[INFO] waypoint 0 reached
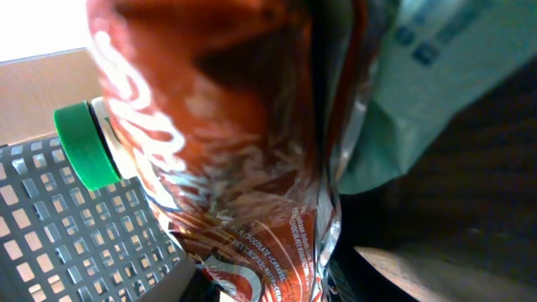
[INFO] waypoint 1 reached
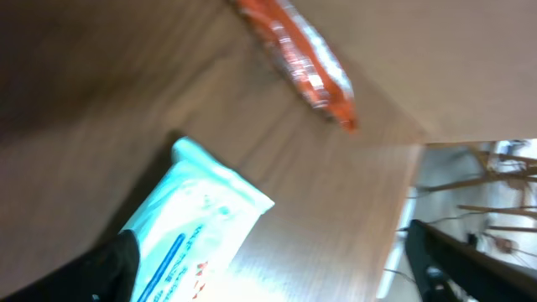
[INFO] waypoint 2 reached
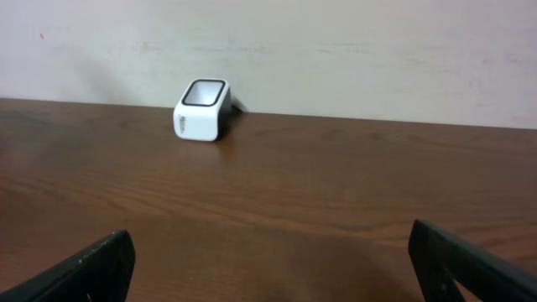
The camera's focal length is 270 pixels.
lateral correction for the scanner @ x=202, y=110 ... Left.
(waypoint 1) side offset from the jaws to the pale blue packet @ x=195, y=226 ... 5 centimeters left.
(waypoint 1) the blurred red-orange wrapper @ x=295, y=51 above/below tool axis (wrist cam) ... 5 centimeters up.
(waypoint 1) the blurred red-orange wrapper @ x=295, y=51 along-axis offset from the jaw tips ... 19 centimeters.
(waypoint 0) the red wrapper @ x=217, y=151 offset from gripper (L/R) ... 1 centimeter left.
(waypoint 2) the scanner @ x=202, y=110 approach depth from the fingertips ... 41 centimeters.
